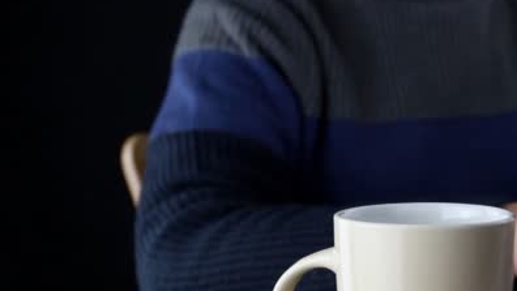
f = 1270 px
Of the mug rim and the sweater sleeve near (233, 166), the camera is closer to the mug rim.
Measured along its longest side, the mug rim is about 4 inches.
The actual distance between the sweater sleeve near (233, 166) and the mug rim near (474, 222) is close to 19 inches.
